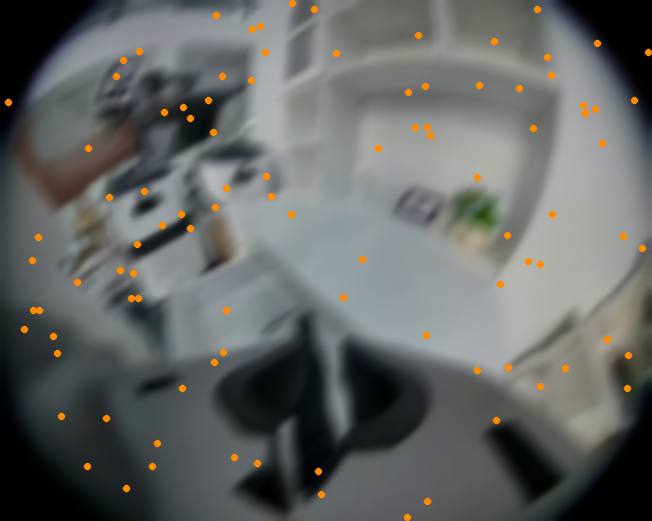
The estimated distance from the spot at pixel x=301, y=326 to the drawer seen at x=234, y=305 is 201mm.
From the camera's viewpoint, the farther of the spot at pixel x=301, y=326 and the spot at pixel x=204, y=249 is the spot at pixel x=204, y=249.
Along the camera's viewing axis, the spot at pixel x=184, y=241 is 777mm out.
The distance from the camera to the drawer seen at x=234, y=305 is 352mm.
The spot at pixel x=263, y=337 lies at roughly 299mm from the camera.
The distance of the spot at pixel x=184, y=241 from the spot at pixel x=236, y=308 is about 853mm.
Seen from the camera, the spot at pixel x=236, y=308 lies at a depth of 347mm.
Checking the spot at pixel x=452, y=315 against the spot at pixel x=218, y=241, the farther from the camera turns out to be the spot at pixel x=218, y=241.
